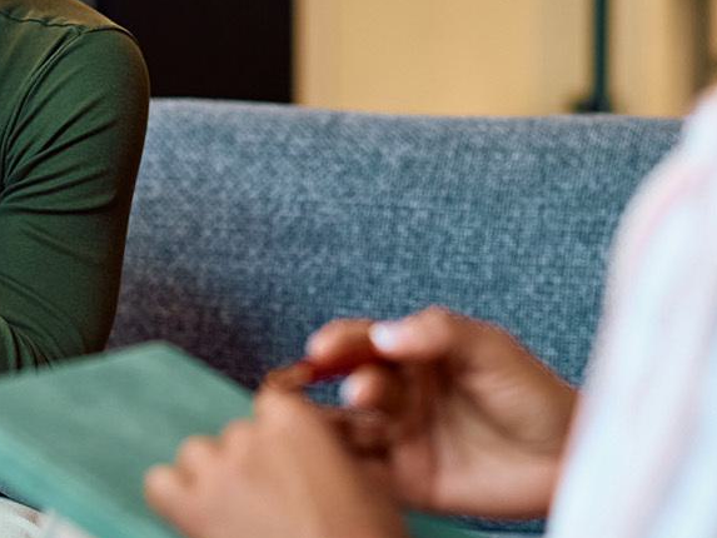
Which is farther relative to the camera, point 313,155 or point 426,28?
point 426,28

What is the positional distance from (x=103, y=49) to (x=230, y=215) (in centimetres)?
38

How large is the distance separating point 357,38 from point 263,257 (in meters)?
4.22

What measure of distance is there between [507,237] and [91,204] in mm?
495

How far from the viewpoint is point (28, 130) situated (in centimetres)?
174

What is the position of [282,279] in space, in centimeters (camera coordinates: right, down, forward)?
(-7, 1, 212)

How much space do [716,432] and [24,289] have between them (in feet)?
3.64

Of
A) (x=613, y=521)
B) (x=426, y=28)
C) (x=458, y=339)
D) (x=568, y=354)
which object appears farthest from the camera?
(x=426, y=28)

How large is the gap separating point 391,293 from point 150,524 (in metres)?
1.26

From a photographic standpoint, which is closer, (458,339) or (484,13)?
(458,339)

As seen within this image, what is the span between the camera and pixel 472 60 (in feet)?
22.9

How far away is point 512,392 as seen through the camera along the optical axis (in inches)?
42.2

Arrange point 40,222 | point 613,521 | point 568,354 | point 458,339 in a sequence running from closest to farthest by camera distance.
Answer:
point 613,521
point 458,339
point 40,222
point 568,354

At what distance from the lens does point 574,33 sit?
729 cm

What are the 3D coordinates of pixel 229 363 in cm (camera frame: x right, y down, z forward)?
(-12, 9, 211)

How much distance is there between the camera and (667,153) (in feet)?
6.94

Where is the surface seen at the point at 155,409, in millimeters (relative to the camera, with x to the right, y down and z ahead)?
(-88, 61, 946)

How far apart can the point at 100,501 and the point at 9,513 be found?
733 millimetres

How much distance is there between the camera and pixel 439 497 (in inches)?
42.1

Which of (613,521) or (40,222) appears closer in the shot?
(613,521)

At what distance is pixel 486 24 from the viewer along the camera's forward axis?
23.0ft

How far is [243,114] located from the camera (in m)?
2.19

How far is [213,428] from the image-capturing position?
95 centimetres
